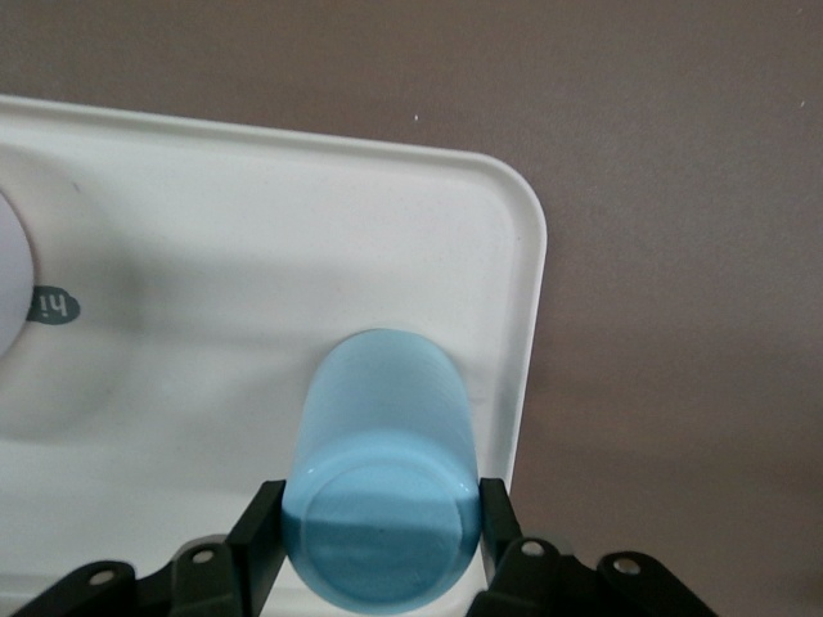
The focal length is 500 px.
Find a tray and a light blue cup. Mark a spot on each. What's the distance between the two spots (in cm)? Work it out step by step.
Tray: at (212, 253), depth ≈ 20.2 cm
Light blue cup: at (381, 500), depth ≈ 13.4 cm
Gap in the image plane ≈ 10.5 cm
Depth gap = 20.2 − 13.4 = 6.8 cm
Total distance = √(gap in the image plane² + depth gap²) = √(10.5² + 6.8²) = 12.5 cm
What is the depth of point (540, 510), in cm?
23.2
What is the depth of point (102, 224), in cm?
19.7
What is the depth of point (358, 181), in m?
0.201
